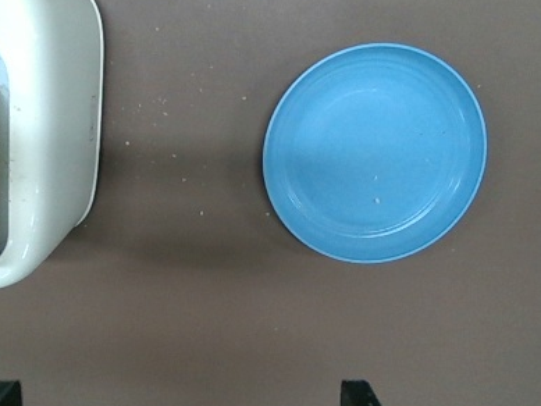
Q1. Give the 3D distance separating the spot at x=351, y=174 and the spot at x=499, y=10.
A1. about 19.1 cm

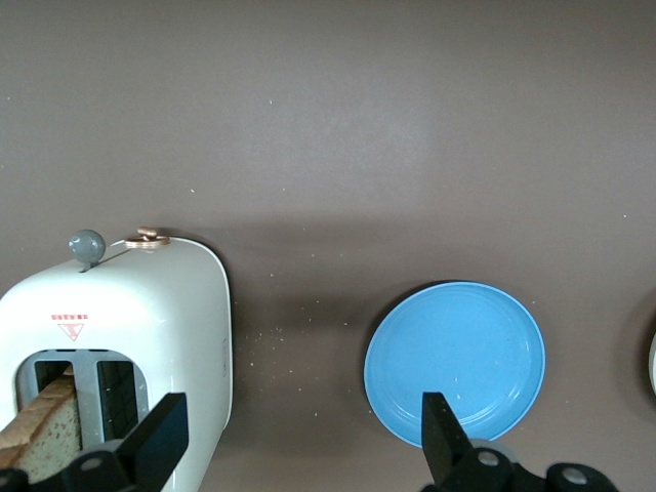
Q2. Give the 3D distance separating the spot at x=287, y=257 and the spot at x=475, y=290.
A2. about 20.4 cm

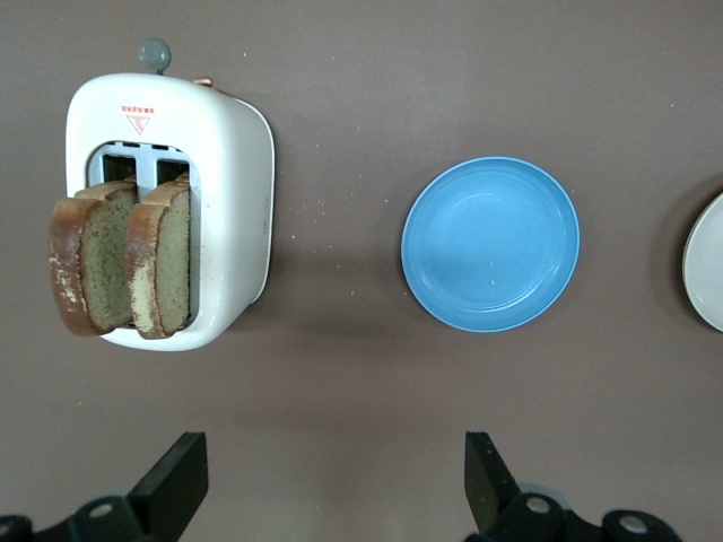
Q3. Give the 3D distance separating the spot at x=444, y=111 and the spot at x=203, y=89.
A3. about 25.4 cm

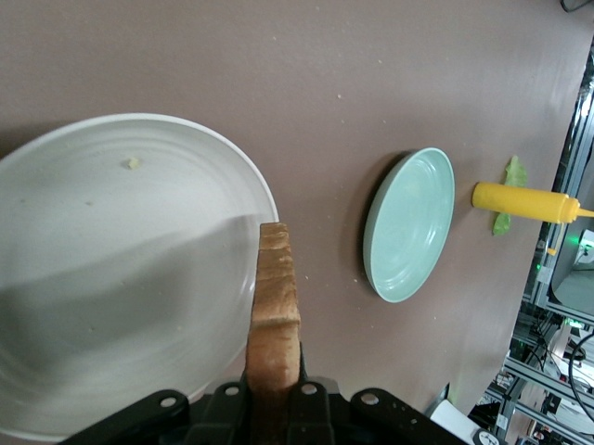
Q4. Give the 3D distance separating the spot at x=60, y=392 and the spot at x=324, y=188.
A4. about 25.5 cm

